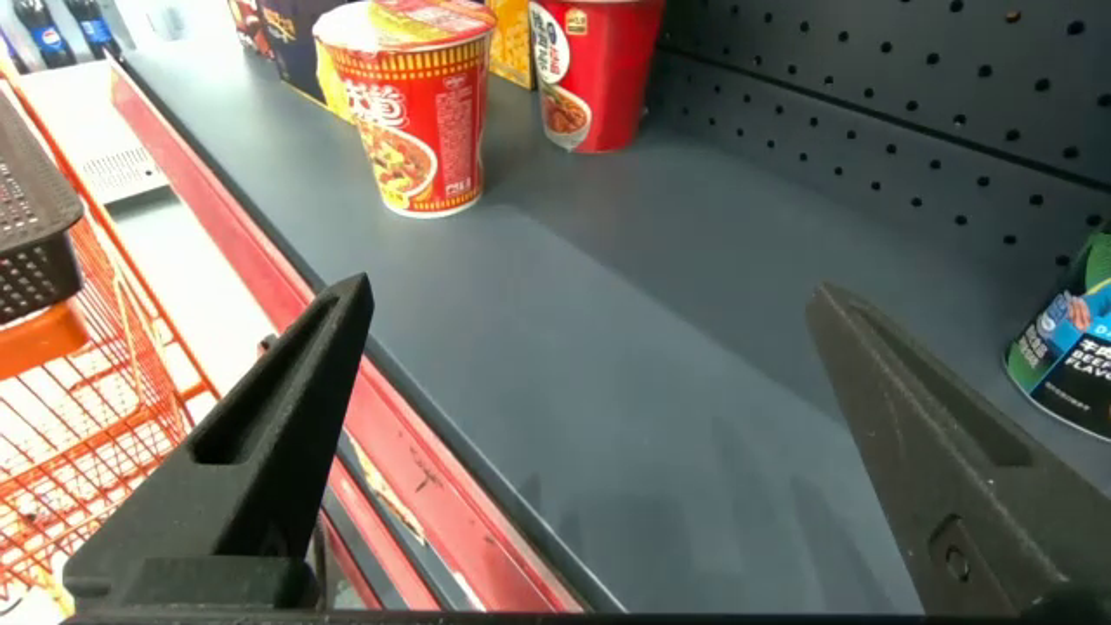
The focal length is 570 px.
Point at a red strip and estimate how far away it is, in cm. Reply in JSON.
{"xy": [476, 539], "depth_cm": 23.0}
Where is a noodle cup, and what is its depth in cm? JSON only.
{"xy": [592, 33], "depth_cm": 36.7}
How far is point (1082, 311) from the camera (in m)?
0.233
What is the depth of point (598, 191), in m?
0.383
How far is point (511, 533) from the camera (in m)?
0.215
